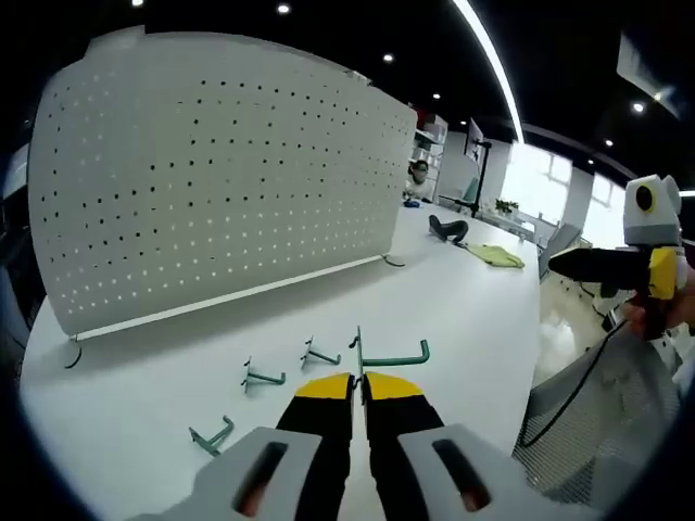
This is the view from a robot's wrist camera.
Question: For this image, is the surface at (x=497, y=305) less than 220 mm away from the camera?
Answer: No.

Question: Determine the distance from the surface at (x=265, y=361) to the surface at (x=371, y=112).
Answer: Approx. 431 mm.

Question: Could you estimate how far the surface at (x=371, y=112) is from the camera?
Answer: Approx. 353 mm.

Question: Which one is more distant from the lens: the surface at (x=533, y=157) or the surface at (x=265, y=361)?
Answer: The surface at (x=533, y=157).

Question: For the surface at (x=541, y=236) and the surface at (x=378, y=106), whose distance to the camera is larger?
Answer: The surface at (x=541, y=236).

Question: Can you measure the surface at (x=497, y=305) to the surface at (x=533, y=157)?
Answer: Approx. 5803 mm.

